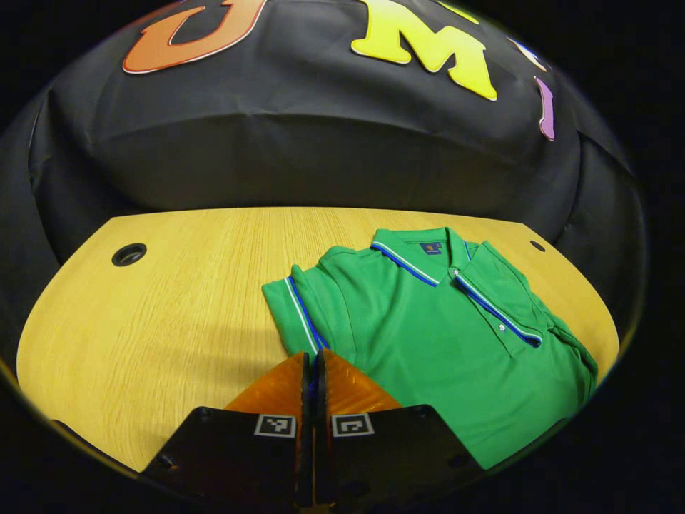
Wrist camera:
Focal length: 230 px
closer one? the surface at (245, 398) / the surface at (150, 124)
The surface at (245, 398) is closer to the camera.

closer one? the surface at (310, 322) / the surface at (320, 219)
The surface at (310, 322) is closer to the camera.

closer one? the surface at (376, 255) / the surface at (231, 263)
The surface at (231, 263) is closer to the camera.

How distant is the surface at (320, 219) from the surface at (245, 398) in centimetres?
roughly 28.3 cm

Range to the surface at (140, 183) in centimetres?
Roughly 24.3 cm.

